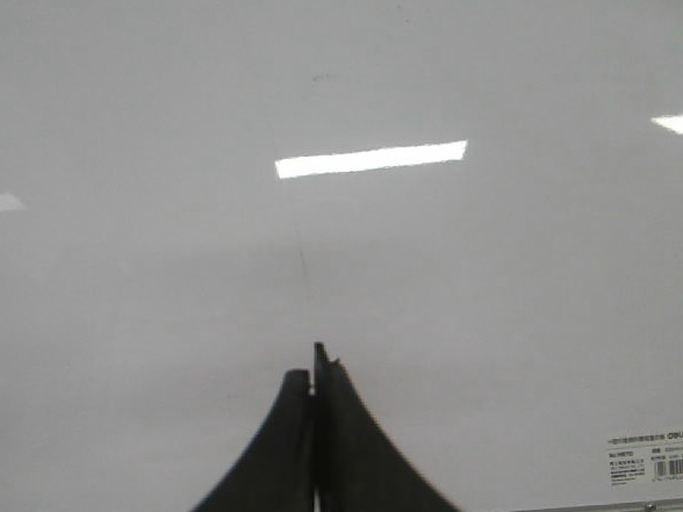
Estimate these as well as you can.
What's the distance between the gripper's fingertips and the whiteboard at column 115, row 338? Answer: 23.2 centimeters
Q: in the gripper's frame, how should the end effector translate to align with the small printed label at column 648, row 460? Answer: 17.9 centimeters to the right, 14.2 centimeters down
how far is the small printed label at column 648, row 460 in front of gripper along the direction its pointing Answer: 15.5 centimeters
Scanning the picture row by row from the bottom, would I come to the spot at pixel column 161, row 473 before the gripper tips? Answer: yes
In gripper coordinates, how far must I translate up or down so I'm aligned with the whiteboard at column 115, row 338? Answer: 8.5 centimeters down
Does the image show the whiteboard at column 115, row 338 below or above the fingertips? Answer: above
